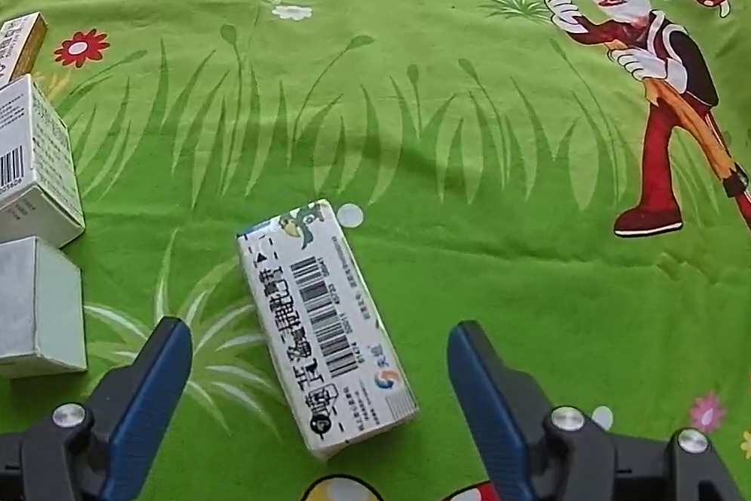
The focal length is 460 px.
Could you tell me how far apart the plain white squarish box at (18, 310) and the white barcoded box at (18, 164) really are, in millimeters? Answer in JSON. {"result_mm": 55}
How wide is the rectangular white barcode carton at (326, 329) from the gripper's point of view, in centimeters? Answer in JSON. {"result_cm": 3.3}
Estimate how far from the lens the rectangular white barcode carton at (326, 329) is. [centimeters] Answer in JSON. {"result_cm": 12.8}
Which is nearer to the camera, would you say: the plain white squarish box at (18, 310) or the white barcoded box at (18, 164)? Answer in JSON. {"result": "plain white squarish box"}
